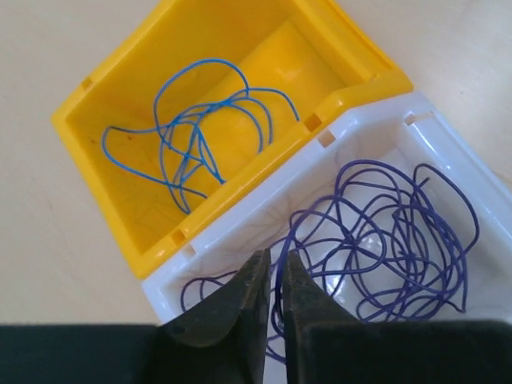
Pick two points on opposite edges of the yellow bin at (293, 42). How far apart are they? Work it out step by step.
Physical span ≈ 17.7 cm
Edges: (87, 182), (336, 6)
Span in pixels = √((336 − 87)² + (182 − 6)²) = 305 px
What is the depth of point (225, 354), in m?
0.069
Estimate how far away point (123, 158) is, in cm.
24.5
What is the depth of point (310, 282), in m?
0.108
